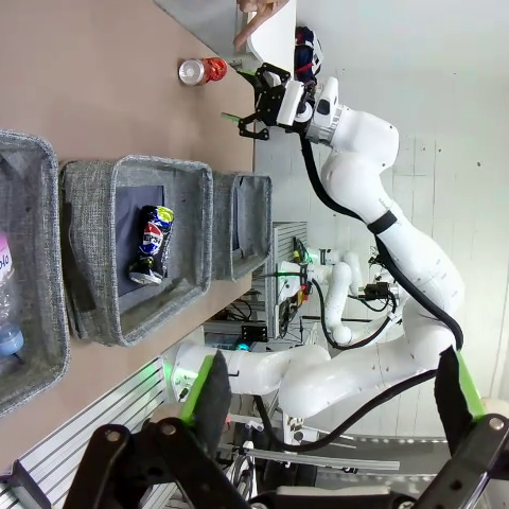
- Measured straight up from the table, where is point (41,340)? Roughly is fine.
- Point (41,340) is 36mm above the table.
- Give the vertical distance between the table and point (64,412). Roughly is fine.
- Measured up from the table, point (64,412) is at 0mm.
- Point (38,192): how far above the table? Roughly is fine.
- Relative to the table, the height of point (38,192) is 52mm.
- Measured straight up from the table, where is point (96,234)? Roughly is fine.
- Measured up from the table, point (96,234) is at 69mm.
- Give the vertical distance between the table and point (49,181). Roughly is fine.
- Measured up from the table, point (49,181) is at 69mm.
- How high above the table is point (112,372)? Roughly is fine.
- Measured up from the table, point (112,372) is at 0mm.
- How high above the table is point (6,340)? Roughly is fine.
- Relative to the table, the height of point (6,340) is 34mm.
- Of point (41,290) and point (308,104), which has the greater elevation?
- Of point (41,290) and point (308,104), point (308,104) is higher.
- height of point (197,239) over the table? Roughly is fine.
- Relative to the table, the height of point (197,239) is 56mm.
